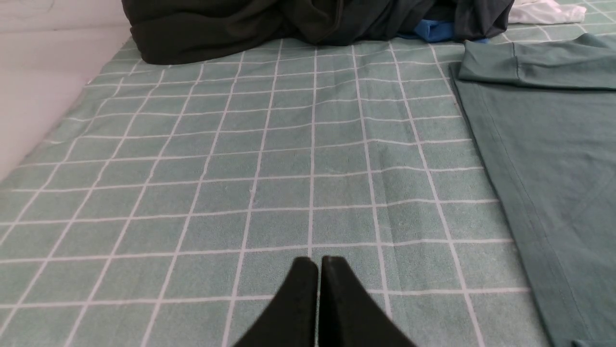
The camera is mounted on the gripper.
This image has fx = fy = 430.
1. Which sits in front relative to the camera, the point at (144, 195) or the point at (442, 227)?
The point at (442, 227).
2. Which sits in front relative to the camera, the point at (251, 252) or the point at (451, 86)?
The point at (251, 252).
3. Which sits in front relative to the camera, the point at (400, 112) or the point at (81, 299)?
The point at (81, 299).
